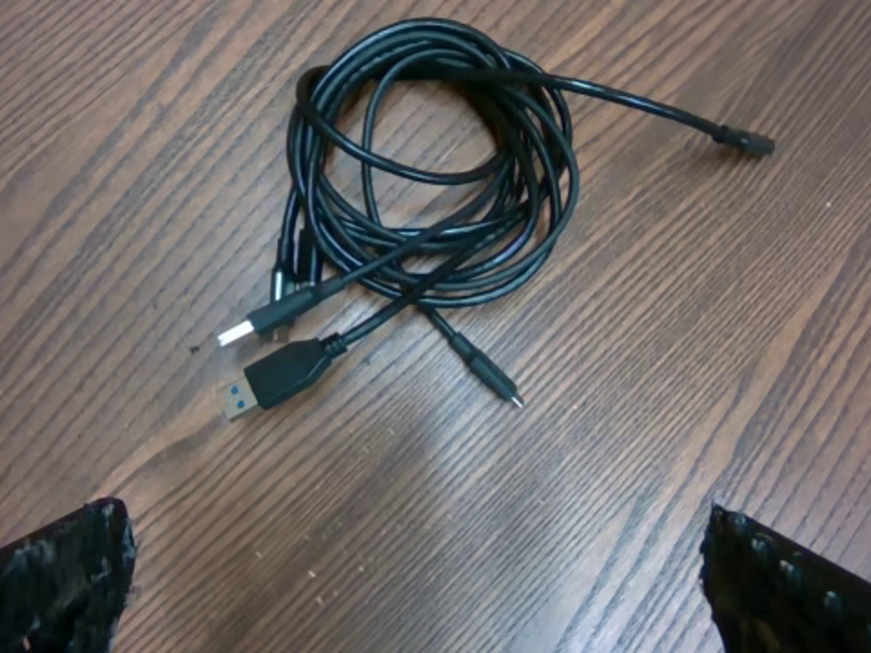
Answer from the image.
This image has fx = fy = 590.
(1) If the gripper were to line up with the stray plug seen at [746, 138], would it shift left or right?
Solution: Right
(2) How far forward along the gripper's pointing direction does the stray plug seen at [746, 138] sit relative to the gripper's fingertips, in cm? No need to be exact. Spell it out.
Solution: Twenty centimetres
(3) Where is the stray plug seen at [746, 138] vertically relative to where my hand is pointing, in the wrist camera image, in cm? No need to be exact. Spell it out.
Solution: Up by three centimetres
